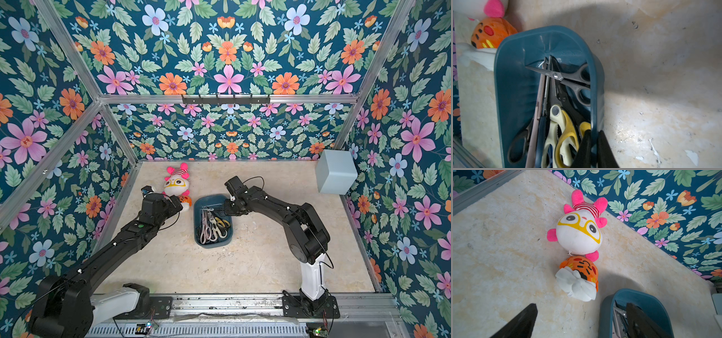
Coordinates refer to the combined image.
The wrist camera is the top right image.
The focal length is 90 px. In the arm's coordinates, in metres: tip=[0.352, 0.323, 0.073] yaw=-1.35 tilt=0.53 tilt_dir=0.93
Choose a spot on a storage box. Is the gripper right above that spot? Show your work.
Storage box: at (514, 87)
Where the gripper would land: (602, 113)
Error right in the picture: about -0.135 m
Error up in the picture: about 0.039 m
Picture right, in the arm's axes = (cos(yaw), sin(yaw)) = (cos(-1.35), sin(-1.35)) = (0.219, -0.976)
Picture up, in the arm's axes = (-sin(yaw), cos(yaw)) = (0.976, 0.219)
Move = error right * picture right + error up * picture up = -0.135 * (0.219, -0.976) + 0.039 * (0.976, 0.219) = (0.008, 0.140) m
Goal = tip + move = (0.352, 0.323) + (0.008, 0.140) = (0.360, 0.463) m
Distance to move = sqrt(0.008^2 + 0.140^2) = 0.140 m
Lined up (within 0.02 m)? 0.140 >= 0.02, so no
